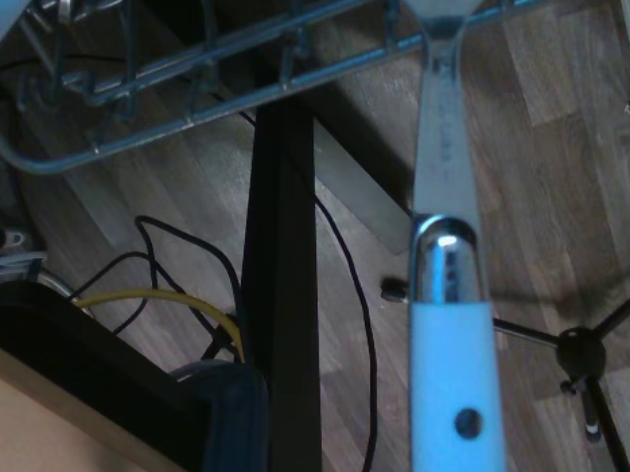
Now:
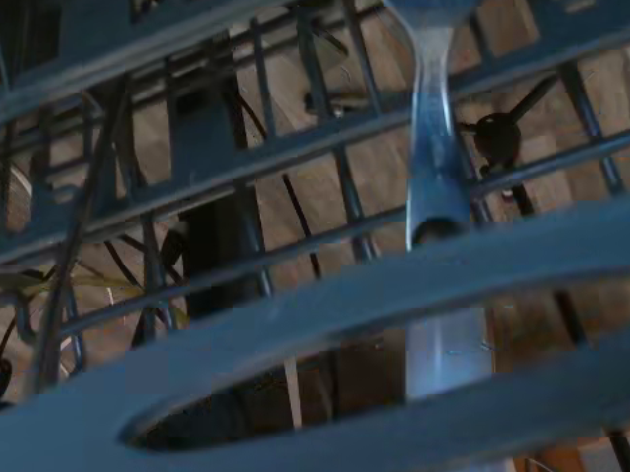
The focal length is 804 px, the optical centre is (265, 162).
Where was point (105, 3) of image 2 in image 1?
out of view
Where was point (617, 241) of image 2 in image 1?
out of view
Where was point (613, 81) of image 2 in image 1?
out of view
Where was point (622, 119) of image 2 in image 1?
out of view
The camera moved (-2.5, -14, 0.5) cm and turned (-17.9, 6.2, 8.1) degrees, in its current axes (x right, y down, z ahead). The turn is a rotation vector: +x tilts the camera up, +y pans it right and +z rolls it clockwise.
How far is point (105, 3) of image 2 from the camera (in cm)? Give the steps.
Same point in image 1: out of view, so can't triangulate
Estimated depth: about 15.3 cm
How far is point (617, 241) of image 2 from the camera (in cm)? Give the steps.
Same point in image 1: out of view, so can't triangulate
Estimated depth: about 8.2 cm
